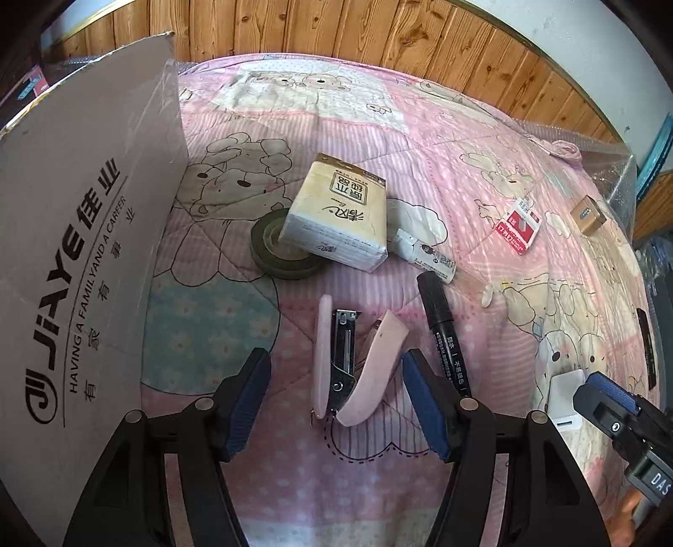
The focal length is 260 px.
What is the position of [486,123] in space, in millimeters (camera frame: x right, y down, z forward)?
(289, -312, 366)

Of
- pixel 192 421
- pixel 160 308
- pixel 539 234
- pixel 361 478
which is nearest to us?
pixel 192 421

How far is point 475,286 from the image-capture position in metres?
0.168

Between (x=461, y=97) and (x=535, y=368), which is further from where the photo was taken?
(x=461, y=97)

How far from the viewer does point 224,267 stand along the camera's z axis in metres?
0.143

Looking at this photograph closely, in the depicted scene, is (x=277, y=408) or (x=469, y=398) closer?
(x=469, y=398)

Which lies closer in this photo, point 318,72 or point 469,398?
point 469,398

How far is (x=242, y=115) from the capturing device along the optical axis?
0.735 ft

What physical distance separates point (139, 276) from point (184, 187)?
0.091 meters

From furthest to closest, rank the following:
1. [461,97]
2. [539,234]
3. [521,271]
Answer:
[461,97] > [539,234] > [521,271]

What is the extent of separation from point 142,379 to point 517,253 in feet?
0.981

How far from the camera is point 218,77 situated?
28.1 cm

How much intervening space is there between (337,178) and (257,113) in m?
0.171

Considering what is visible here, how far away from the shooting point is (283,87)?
0.275 meters

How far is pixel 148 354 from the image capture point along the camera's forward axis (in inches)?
4.35

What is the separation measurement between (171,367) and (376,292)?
0.124 meters

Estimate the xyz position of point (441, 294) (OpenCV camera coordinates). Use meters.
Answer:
(0.064, 0.006, 0.148)

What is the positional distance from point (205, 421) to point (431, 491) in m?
0.121

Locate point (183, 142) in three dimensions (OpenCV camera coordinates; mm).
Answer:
(-122, -114, 156)

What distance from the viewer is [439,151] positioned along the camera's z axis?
0.823 feet

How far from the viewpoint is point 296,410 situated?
114mm

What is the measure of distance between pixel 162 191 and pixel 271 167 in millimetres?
89

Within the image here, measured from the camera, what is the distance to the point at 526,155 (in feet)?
1.125
